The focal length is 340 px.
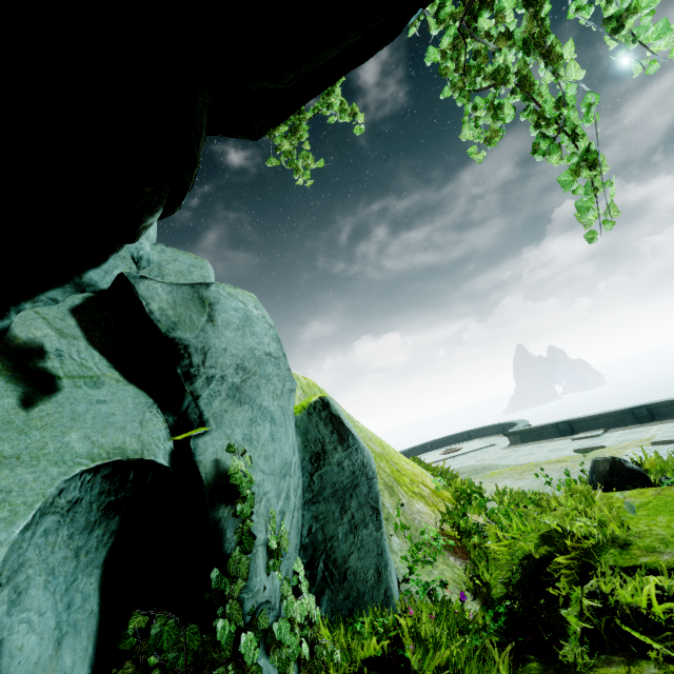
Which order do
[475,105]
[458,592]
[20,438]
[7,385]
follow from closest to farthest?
1. [20,438]
2. [7,385]
3. [475,105]
4. [458,592]

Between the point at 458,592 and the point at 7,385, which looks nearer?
the point at 7,385

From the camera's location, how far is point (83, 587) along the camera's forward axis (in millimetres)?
2393

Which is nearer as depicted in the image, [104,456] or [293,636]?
[104,456]

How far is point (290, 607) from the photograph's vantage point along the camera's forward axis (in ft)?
10.0

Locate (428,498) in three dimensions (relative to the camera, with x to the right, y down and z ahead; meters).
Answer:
(1.77, 3.15, 6.56)

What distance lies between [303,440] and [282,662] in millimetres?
2167

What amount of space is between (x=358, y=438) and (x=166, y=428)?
8.65ft

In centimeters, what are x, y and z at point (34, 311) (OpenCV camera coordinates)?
(-273, -23, 304)

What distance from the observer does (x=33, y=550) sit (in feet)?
6.84

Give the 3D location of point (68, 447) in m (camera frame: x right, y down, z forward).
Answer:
(-1.95, 0.80, 2.45)

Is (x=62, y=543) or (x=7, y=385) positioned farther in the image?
(x=7, y=385)

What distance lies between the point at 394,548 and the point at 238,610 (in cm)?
336

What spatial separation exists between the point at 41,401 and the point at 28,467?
0.53m

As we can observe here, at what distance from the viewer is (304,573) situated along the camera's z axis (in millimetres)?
3777

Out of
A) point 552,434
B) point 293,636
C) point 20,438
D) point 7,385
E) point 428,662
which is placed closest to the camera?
point 20,438

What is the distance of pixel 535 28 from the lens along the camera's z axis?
3006 mm

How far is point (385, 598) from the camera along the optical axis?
394 cm

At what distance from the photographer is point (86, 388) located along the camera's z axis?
2.83m

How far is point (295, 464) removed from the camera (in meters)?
4.07

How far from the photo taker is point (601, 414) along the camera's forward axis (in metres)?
18.0

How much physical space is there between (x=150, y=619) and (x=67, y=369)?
211cm

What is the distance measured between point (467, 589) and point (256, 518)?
345 centimetres
